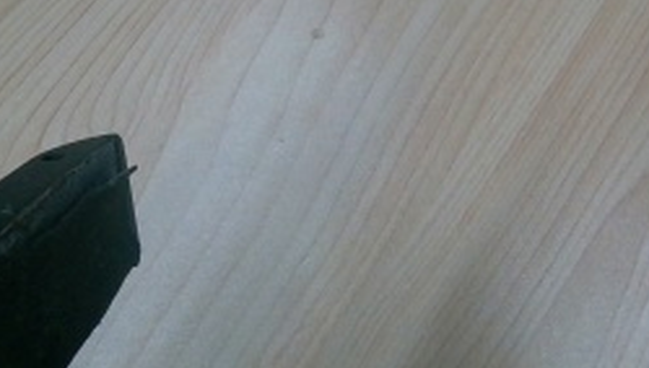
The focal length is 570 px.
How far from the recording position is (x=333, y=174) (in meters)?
0.167

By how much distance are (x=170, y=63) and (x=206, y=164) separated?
0.040 meters

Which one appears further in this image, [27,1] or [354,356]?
[27,1]

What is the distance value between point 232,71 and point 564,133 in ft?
0.349

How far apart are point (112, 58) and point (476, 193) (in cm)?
12.6

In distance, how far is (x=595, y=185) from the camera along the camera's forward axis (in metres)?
0.158

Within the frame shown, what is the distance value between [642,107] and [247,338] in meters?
0.135

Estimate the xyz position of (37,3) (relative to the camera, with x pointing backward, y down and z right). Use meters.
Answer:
(-0.203, -0.064, -0.101)

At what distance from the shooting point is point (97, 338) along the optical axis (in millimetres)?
155

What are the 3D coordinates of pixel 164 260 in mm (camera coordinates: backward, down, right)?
(-161, 21, -44)

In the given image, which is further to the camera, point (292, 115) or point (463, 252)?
point (292, 115)

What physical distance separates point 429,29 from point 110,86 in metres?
0.106

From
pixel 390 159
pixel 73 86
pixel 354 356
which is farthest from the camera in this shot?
pixel 73 86

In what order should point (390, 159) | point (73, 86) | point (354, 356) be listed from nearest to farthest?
point (354, 356), point (390, 159), point (73, 86)

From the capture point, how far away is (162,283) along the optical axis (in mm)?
159

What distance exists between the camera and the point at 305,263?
157 millimetres

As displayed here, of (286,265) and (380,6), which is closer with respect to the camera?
(286,265)

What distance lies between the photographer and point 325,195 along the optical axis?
0.540ft

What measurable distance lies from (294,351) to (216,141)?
0.067 meters

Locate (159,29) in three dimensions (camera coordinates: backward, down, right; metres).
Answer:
(-0.194, -0.053, -0.056)

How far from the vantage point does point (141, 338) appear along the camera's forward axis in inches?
6.04

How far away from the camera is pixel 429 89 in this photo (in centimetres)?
17.6

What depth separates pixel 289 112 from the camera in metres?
0.177
